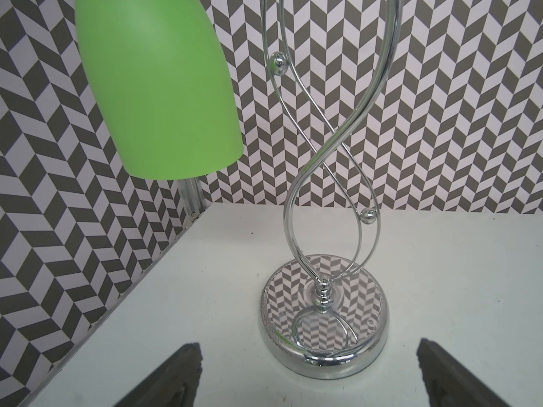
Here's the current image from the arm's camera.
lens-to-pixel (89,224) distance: 35.1cm
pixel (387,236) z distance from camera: 36.5cm
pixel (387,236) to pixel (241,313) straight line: 26.1cm
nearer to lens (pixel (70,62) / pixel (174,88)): Pixel (174,88)
